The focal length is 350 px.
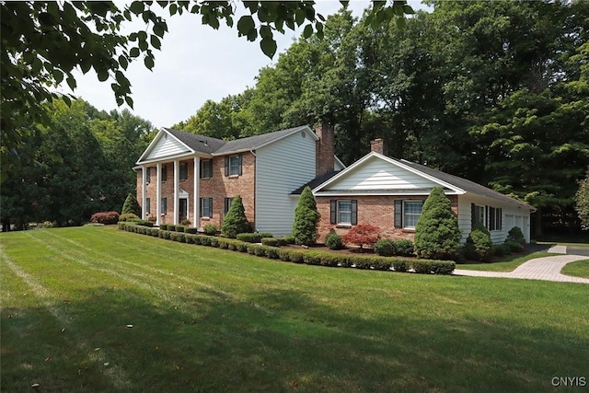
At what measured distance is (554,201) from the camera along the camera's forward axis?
2742cm

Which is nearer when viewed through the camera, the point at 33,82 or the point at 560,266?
the point at 33,82

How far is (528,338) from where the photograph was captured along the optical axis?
5.38 m

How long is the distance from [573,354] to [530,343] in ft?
1.64

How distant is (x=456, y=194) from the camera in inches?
598

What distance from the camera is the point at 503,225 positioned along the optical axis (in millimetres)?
22297

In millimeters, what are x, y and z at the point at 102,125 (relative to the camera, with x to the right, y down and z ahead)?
(-27966, -10328, 51562)

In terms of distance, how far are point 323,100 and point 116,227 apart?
20998 millimetres

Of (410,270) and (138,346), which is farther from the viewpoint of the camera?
(410,270)

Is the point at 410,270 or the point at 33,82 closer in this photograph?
the point at 33,82

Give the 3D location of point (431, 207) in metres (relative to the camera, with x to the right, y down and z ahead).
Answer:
(5.71, 0.46, 14.79)

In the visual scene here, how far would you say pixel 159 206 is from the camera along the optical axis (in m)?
27.8

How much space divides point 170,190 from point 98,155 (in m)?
15.5

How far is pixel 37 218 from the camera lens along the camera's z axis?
107ft

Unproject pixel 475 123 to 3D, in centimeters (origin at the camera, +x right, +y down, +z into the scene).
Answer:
(1612, -648, 3153)

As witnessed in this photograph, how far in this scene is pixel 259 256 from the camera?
15.1m

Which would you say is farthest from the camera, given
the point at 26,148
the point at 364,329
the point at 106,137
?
the point at 106,137

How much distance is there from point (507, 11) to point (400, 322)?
34322mm

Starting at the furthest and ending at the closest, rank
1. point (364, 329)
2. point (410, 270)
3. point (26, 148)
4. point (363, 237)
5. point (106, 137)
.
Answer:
point (106, 137)
point (363, 237)
point (410, 270)
point (364, 329)
point (26, 148)

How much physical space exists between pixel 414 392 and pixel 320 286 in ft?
17.7

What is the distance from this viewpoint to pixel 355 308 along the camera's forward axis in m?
6.79

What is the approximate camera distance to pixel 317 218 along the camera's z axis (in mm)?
18438

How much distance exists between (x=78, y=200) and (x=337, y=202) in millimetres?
28593
